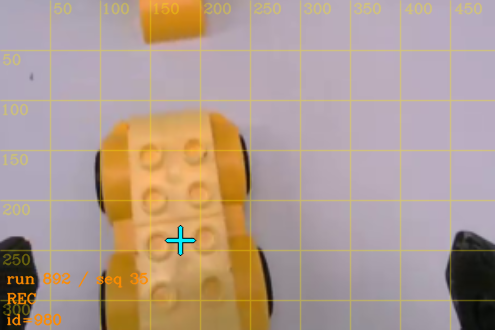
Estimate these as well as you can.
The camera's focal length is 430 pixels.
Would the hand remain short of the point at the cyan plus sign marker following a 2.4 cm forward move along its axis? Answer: yep
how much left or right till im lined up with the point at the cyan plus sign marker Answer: left 2.0 cm
